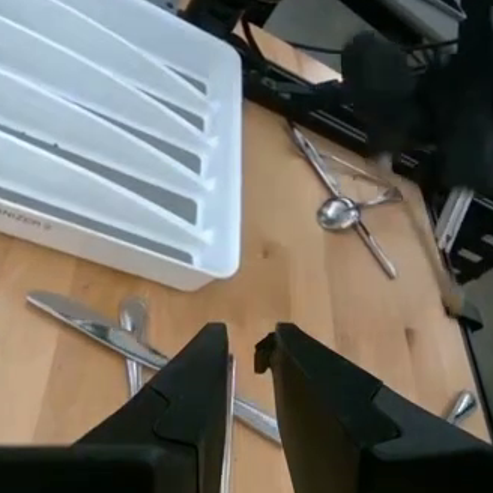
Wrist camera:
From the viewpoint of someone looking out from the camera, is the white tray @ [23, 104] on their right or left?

left

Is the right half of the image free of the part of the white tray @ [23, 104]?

yes

